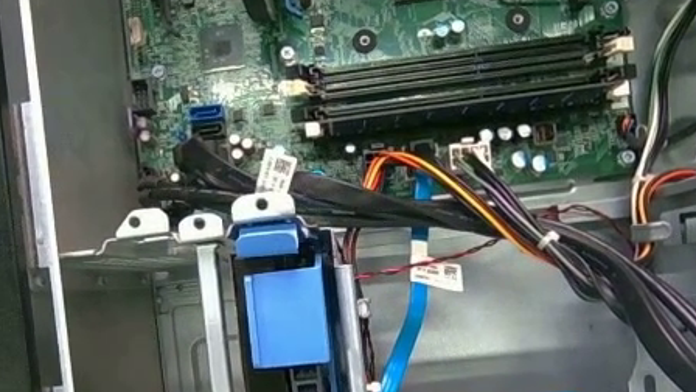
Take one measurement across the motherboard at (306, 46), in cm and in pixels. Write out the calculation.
Physical size ≈ 24.0 cm
Opposite edges: (129, 46), (629, 46)
Size in the image = 629 − 129 = 500 px
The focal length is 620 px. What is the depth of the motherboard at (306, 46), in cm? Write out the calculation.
Depth = focal length × physical size / size in the image = 620 × 24.0 / 500 = 29.8 cm
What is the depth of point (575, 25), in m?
0.296
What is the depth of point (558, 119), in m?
0.296
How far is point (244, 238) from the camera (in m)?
0.165
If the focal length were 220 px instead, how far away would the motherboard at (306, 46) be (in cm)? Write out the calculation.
Depth = focal length × physical size / size in the image = 220 × 24.0 / 500 = 10.6 cm
